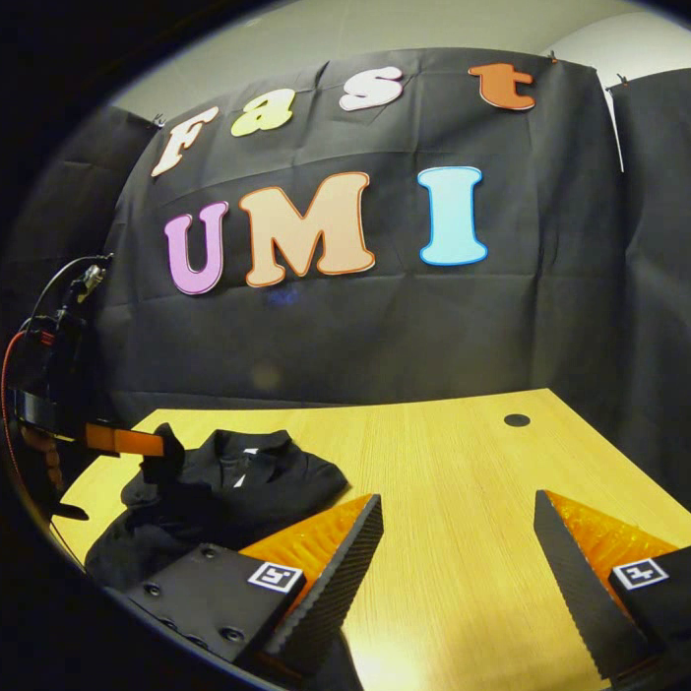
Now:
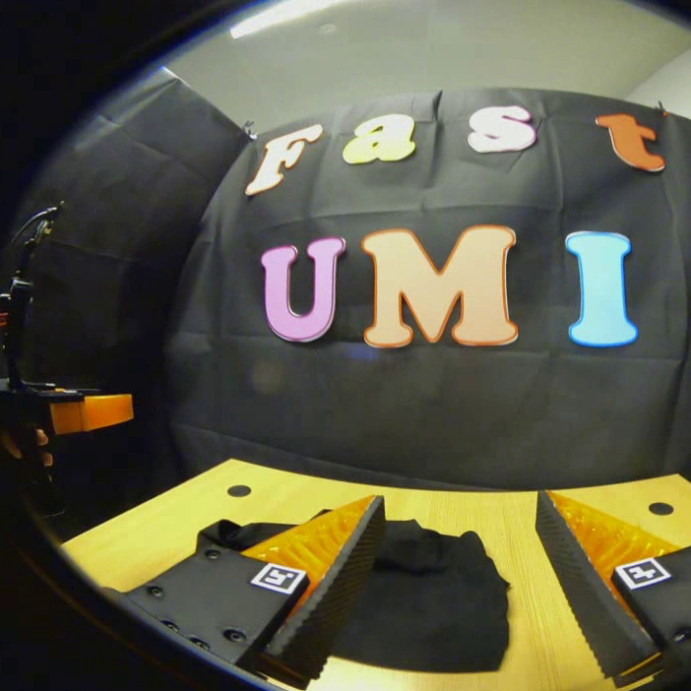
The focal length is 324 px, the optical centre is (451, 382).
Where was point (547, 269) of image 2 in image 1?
[400, 203]
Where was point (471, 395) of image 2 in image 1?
[337, 320]
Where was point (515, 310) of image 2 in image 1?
[371, 241]
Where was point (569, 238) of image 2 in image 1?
[421, 174]
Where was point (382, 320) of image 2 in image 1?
[259, 264]
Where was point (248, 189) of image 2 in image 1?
[153, 172]
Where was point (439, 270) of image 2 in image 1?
[303, 215]
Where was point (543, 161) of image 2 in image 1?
[404, 111]
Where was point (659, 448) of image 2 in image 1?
[523, 360]
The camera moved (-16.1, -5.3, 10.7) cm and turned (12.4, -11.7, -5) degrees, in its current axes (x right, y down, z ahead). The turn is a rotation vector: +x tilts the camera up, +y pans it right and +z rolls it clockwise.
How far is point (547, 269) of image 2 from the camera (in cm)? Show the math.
In image 1: (400, 203)
Lens distortion: too large to triangulate
Estimated depth ≈ 67.0 cm
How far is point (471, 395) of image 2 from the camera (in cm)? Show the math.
In image 1: (337, 320)
Lens distortion: too large to triangulate
Estimated depth ≈ 72.8 cm
